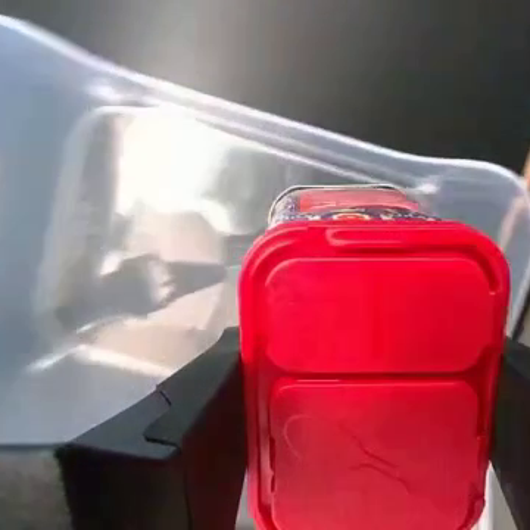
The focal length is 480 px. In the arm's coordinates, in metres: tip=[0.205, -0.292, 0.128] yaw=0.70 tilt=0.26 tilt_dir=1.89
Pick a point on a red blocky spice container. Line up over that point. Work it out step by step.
Red blocky spice container: at (371, 368)
Where the gripper would land: (360, 357)
Error right in the picture ≈ -0.002 m
Error up in the picture ≈ 0.004 m
Picture right, in the arm's axes = (cos(yaw), sin(yaw)) = (cos(0.70), sin(0.70)) = (0.765, 0.644)
Picture up, in the arm's axes = (-sin(yaw), cos(yaw)) = (-0.644, 0.765)
Move = error right * picture right + error up * picture up = -0.002 * (0.765, 0.644) + 0.004 * (-0.644, 0.765) = (-0.004, 0.002) m
Goal = tip + move = (0.205, -0.292) + (-0.004, 0.002) = (0.201, -0.290) m
Length of the move = sqrt((-0.004)^2 + 0.002^2) = 0.004 m
Already lined up (within 0.02 m)? 0.004 < 0.02, so yes
